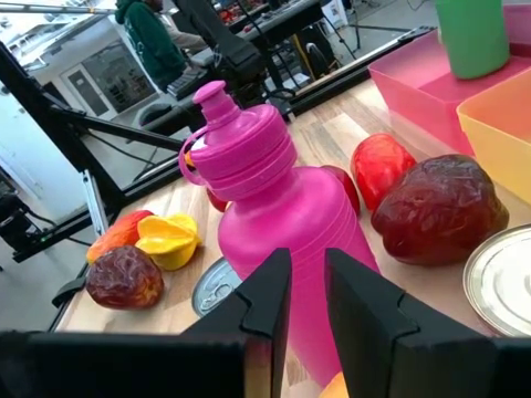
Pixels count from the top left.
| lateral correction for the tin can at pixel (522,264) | right |
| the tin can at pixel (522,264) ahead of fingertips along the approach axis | 8.1 centimeters |
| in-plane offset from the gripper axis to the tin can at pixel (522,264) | right: 13.0 centimeters / down: 5.0 centimeters |
